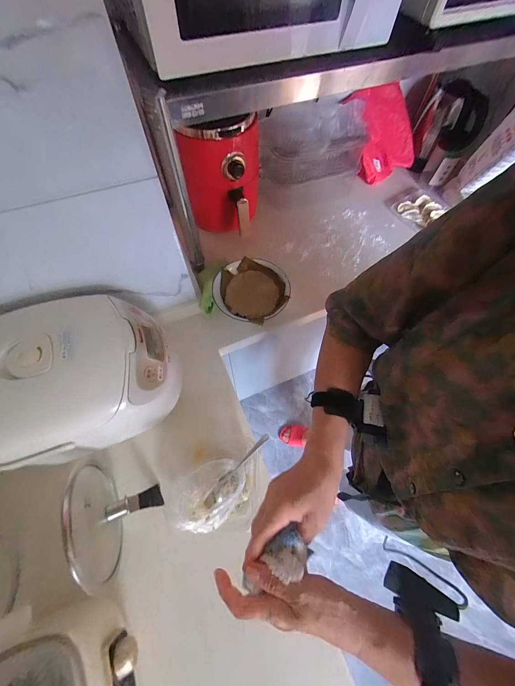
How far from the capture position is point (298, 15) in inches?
19.57

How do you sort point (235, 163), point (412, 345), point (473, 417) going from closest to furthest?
point (473, 417) → point (412, 345) → point (235, 163)

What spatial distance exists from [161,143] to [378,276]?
43.5cm

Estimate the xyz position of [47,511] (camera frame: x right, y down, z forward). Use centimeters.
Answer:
(-39.1, 31.4, 49.9)

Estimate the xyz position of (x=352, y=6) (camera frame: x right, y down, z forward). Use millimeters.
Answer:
(150, -533, 425)

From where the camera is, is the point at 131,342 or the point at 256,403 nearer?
the point at 131,342

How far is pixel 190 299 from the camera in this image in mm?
681

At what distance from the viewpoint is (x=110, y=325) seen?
457 millimetres

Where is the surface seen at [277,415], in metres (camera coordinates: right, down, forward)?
(0.110, 0.391, 1.449)

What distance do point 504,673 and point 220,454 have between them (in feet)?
1.446

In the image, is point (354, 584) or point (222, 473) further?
point (354, 584)

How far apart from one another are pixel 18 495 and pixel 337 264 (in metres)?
0.955

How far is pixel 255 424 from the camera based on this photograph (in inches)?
56.42

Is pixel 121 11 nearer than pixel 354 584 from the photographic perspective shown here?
Yes

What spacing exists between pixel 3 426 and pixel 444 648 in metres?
0.601

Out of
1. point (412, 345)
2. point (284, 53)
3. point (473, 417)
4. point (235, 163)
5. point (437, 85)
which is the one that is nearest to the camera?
point (473, 417)

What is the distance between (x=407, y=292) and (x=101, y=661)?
1.977ft

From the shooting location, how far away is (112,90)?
0.994ft

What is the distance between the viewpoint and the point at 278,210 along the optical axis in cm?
86.4

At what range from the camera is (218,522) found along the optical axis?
422 millimetres

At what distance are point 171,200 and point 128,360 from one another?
346 millimetres

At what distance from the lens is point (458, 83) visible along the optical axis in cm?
80.9

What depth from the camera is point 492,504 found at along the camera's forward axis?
224 mm
